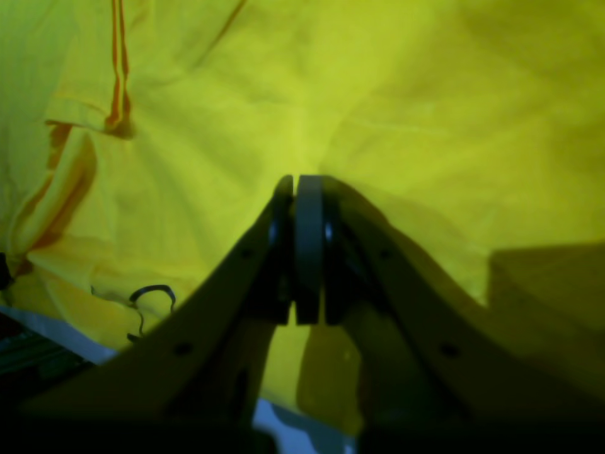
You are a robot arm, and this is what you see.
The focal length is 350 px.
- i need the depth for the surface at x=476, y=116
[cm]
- 11cm
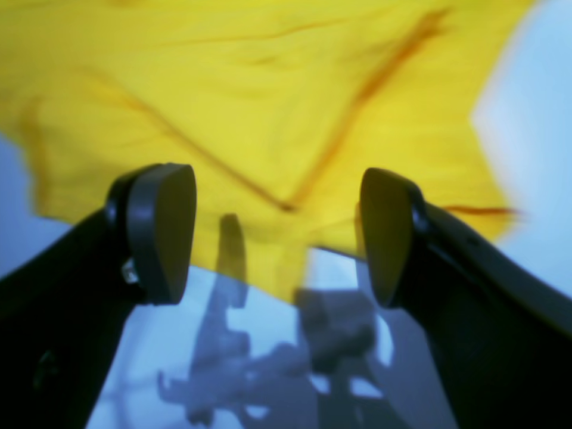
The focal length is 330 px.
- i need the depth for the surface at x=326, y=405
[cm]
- 19cm
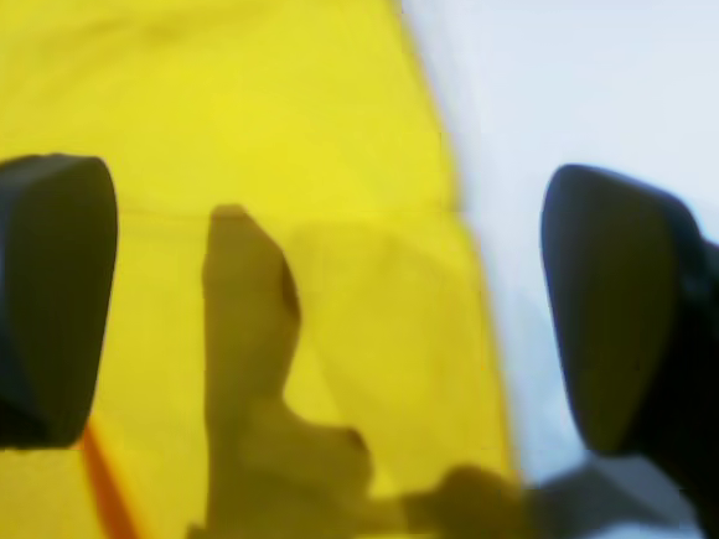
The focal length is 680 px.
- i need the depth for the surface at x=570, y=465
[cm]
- 14cm
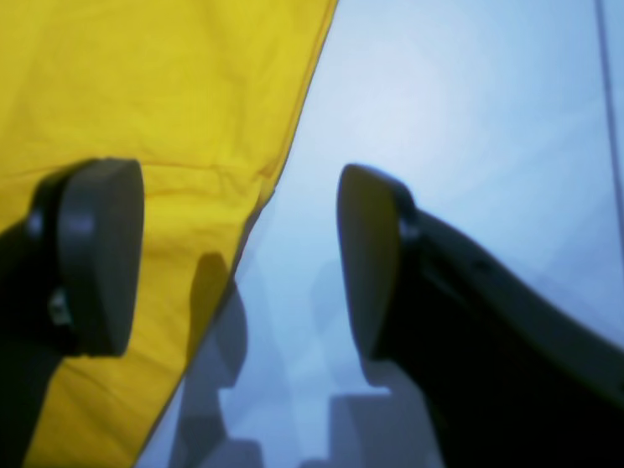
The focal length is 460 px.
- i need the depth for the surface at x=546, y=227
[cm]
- 19cm
